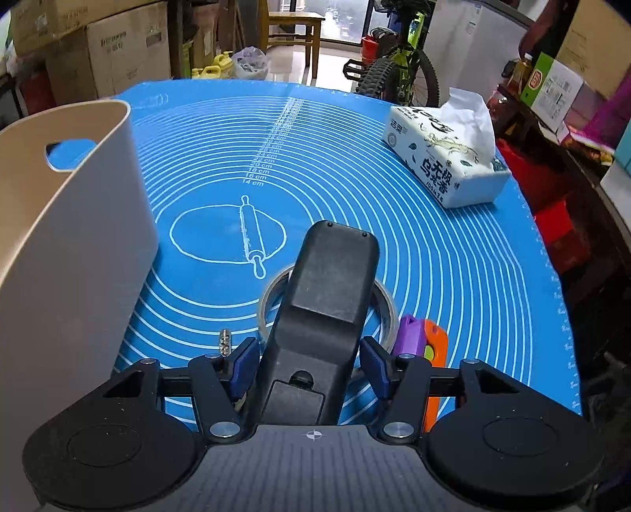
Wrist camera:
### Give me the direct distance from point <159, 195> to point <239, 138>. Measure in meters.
About 0.118 meters.

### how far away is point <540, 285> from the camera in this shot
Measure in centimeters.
About 23.8 centimeters.

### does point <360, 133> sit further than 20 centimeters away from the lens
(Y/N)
Y.

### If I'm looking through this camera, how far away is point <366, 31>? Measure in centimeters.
About 204.4 centimeters.

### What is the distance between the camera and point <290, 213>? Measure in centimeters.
About 24.7 centimeters.

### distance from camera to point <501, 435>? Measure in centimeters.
About 4.8 centimeters.

